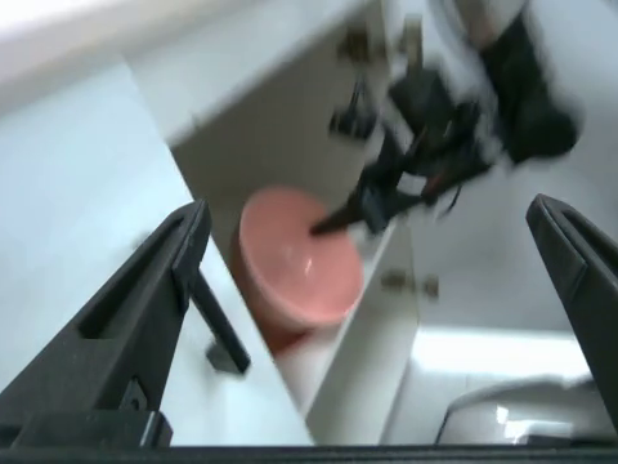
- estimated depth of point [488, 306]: 72.2 cm
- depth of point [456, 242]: 66.2 cm
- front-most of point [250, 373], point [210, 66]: point [210, 66]
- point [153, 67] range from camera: 19.1 cm
